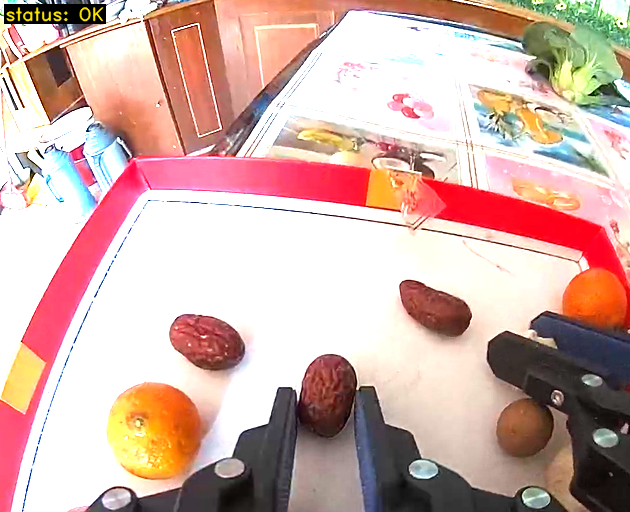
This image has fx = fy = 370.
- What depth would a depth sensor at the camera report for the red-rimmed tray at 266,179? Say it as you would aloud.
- One hundred eighty-five millimetres
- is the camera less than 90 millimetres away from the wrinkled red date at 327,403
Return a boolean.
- False
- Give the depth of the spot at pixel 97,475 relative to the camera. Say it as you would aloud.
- One hundred four millimetres
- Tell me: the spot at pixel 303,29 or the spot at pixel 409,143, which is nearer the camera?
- The spot at pixel 409,143
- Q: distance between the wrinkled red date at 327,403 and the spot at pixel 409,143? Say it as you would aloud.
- Two hundred two millimetres
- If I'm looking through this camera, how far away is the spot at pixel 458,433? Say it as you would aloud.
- One hundred eighteen millimetres
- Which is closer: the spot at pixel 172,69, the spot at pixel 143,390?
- The spot at pixel 143,390
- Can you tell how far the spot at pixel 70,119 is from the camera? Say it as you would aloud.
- One thousand three hundred sixty-six millimetres
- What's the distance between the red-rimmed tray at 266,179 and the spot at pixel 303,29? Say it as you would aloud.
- One thousand two hundred eight millimetres
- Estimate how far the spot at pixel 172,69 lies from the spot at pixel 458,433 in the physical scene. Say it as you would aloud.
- One thousand four hundred thirty-four millimetres
